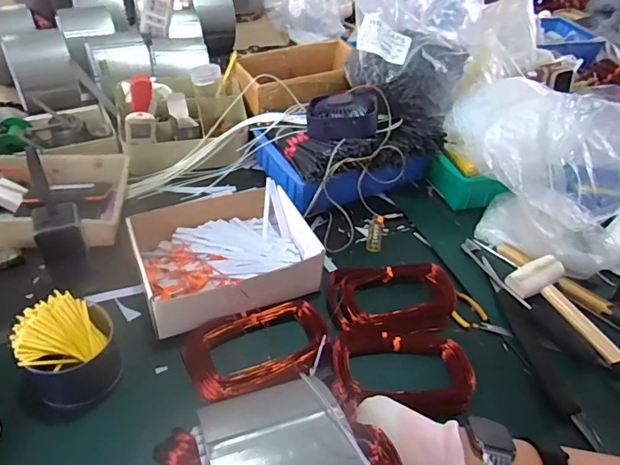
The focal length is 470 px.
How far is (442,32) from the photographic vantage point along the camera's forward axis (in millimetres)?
851

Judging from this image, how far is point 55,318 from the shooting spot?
53.3 centimetres

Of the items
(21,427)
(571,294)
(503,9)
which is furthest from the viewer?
(503,9)

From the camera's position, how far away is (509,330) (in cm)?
67.4

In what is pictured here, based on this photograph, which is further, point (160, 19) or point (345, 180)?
point (160, 19)

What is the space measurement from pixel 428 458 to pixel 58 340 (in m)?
0.416

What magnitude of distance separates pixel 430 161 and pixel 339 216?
227 mm

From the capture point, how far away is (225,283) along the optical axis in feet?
2.138

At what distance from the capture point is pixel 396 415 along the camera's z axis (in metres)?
0.408

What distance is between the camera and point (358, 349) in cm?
61.7

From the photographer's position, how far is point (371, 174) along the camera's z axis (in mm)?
781

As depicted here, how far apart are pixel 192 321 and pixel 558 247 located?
1.854 ft

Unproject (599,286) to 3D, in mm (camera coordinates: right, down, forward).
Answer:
(469, 88, 763)

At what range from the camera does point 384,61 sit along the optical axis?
0.827 m

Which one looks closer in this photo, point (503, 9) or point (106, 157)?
point (106, 157)

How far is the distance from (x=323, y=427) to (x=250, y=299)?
0.333m

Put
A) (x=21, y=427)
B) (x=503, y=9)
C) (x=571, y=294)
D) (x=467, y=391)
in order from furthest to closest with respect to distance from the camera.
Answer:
(x=503, y=9)
(x=571, y=294)
(x=467, y=391)
(x=21, y=427)

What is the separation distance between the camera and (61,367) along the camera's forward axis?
51.8 cm

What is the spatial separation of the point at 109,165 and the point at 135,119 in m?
0.099

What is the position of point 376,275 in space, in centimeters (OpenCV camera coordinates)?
(10.2, 6.6, 71.5)

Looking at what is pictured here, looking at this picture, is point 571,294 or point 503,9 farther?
point 503,9

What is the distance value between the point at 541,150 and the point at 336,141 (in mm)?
313

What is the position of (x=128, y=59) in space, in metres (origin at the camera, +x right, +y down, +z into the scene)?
(-0.356, -0.339, 0.905)
